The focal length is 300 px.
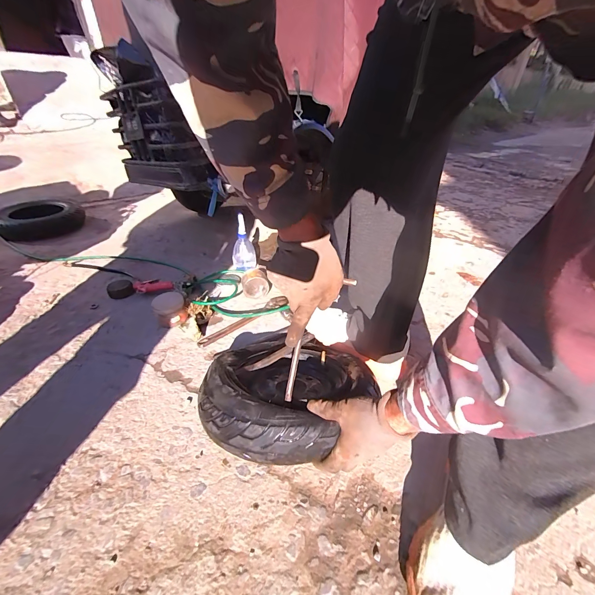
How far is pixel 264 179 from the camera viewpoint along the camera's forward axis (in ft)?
1.124

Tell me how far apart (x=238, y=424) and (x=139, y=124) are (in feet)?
3.145

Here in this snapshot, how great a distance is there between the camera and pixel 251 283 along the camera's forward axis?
957 mm

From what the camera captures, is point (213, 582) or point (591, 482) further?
point (213, 582)

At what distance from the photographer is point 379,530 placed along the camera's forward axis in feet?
1.526

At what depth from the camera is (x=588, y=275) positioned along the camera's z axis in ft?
0.544

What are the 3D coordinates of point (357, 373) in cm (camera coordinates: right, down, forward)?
(11.7, 14.8, 58.3)

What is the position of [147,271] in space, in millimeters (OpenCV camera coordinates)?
(-543, -95, 1089)

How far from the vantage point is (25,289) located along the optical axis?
0.974m

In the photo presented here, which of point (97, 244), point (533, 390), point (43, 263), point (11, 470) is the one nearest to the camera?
point (533, 390)

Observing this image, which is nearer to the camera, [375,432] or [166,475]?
[375,432]

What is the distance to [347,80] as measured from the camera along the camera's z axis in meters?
1.237

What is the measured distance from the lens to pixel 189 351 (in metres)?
0.762

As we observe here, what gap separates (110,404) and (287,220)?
555 millimetres

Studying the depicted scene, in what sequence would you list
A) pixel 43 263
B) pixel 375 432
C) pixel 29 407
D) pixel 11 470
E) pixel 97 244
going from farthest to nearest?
pixel 97 244 → pixel 43 263 → pixel 29 407 → pixel 11 470 → pixel 375 432

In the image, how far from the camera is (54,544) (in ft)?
1.426

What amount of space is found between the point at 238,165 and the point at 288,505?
0.508 meters

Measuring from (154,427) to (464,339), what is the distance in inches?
22.78

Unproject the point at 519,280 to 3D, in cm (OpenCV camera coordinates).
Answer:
(17.5, -1.3, 23.7)

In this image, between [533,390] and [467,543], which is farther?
[467,543]

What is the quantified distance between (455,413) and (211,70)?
1.242ft

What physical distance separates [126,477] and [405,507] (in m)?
0.471

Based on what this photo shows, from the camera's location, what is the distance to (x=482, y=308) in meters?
0.261
